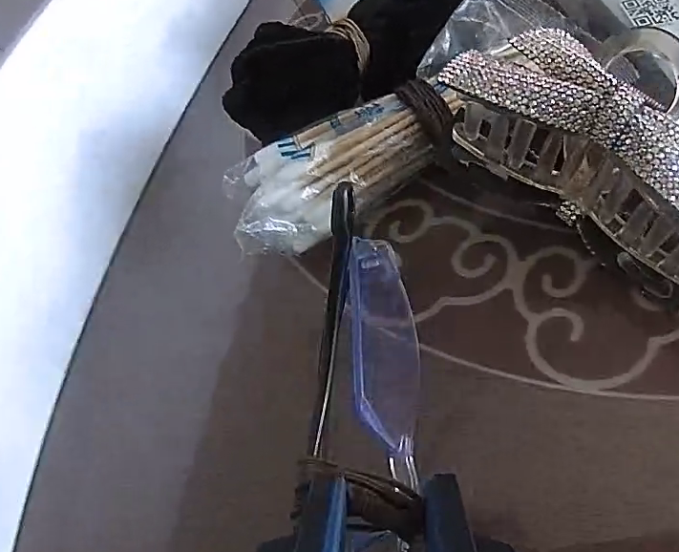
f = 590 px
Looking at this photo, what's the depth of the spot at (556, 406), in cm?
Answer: 13.6 centimeters
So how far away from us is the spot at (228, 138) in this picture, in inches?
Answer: 9.9 inches
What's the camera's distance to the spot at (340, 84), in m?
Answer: 0.177 meters
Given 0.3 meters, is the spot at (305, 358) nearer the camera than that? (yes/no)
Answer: yes
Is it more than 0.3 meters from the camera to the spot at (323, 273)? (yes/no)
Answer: no
